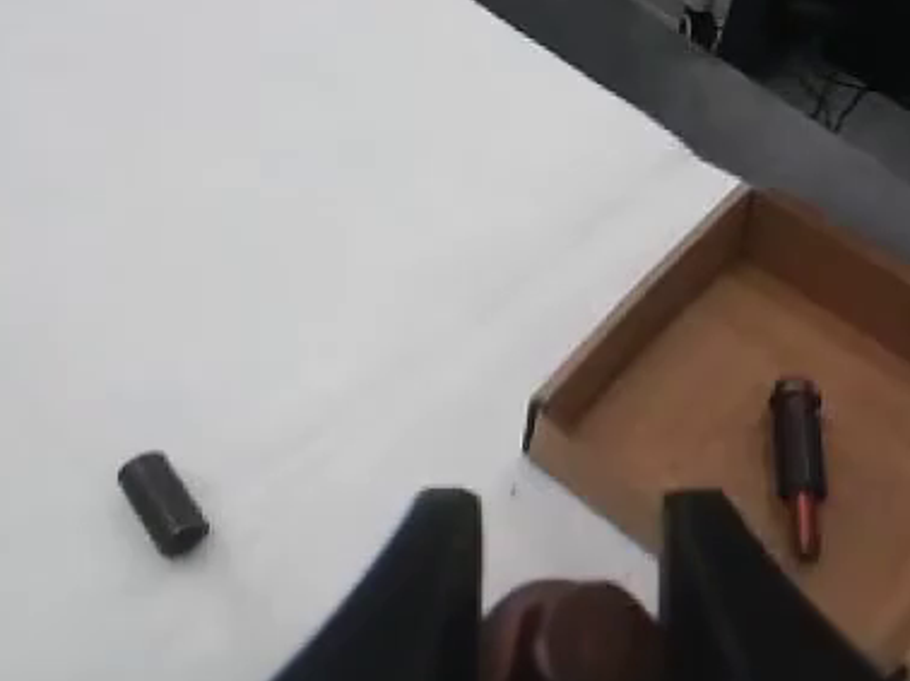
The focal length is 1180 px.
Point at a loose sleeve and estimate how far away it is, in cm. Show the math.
Position in the image: (167, 501)
Edges: (135, 455), (191, 551)
Apparent size = sqrt((191 - 135)**2 + (551 - 455)**2) = 111 px
Actual size ~ 3.8 cm
Depth = focal length * actual size / apparent size = 1180 * 3.8 / 111 = 40.4 cm
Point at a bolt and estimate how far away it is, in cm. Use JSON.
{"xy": [566, 677], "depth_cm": 10.7}
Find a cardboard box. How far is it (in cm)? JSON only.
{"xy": [643, 379], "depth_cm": 47.6}
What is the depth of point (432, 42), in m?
0.590
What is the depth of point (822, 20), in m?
1.692
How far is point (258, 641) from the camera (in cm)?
39.0
